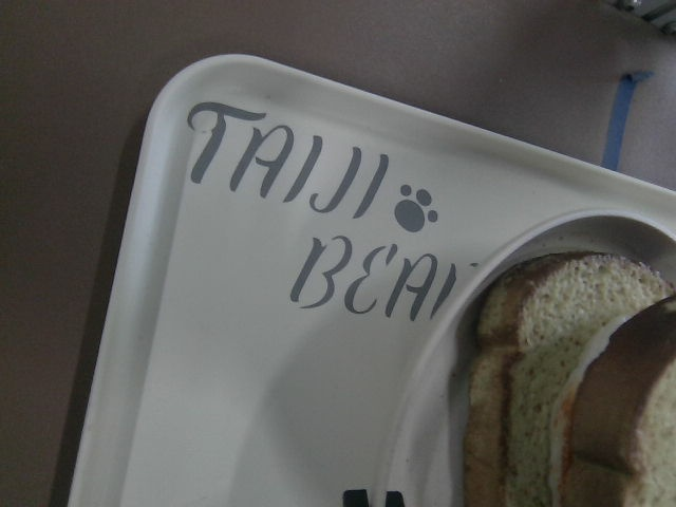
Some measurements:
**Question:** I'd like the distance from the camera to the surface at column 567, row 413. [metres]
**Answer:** The distance between the lens and the surface at column 567, row 413 is 0.154 metres.

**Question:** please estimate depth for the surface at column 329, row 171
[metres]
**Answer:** Relative to the camera, the surface at column 329, row 171 sits at a depth of 0.204 metres.

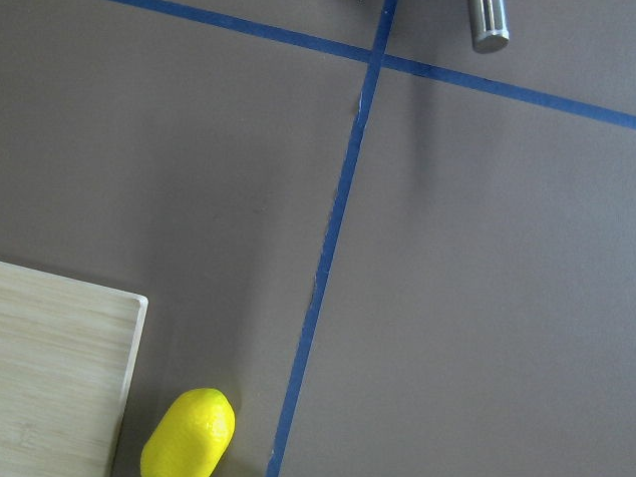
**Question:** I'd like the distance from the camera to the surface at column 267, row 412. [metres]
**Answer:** The distance between the lens and the surface at column 267, row 412 is 0.378 metres.

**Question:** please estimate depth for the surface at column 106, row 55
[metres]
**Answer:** Relative to the camera, the surface at column 106, row 55 sits at a depth of 0.371 metres.

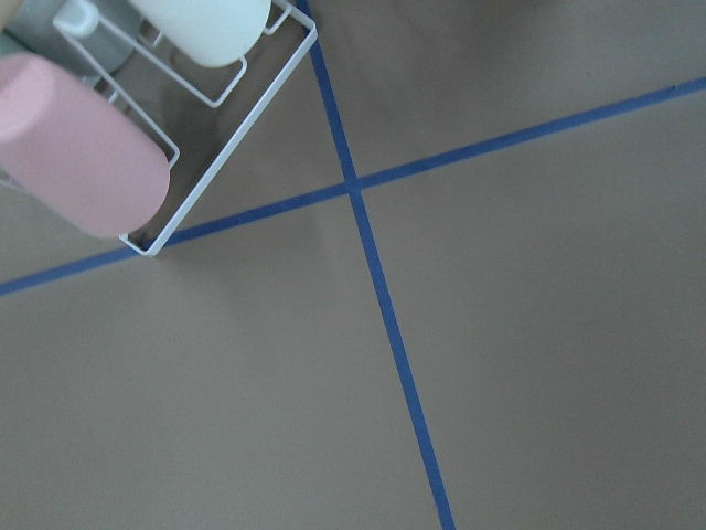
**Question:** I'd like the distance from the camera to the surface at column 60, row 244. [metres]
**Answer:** The distance between the lens and the surface at column 60, row 244 is 0.402 metres.

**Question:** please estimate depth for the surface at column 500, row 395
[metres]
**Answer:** Relative to the camera, the surface at column 500, row 395 sits at a depth of 0.382 metres.

